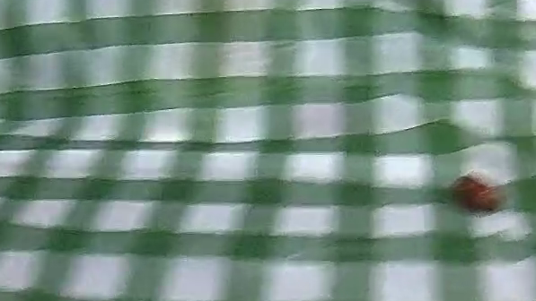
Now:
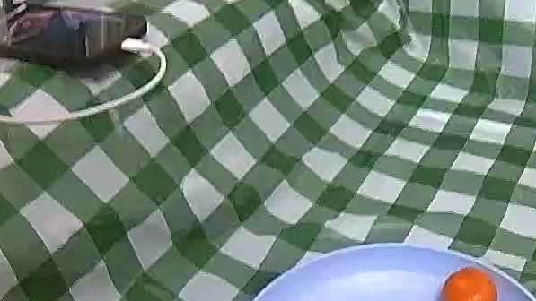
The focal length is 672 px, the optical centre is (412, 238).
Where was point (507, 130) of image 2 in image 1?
[28, 157]
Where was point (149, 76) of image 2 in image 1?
out of view
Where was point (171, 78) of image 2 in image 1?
out of view
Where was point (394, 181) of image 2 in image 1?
out of view
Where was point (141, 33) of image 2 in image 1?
out of view
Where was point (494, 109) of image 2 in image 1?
[18, 135]
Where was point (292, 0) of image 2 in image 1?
out of view
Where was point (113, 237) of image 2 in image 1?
out of view
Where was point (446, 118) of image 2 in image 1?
out of view
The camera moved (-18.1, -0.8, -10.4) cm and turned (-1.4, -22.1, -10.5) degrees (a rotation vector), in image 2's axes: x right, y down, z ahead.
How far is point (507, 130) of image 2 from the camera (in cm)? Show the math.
Same point in image 1: (28, 157)
Lens distortion: too large to triangulate
Estimated depth: about 63.2 cm
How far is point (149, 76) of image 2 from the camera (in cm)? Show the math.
Same point in image 1: out of view, so can't triangulate
Estimated depth: about 46.3 cm
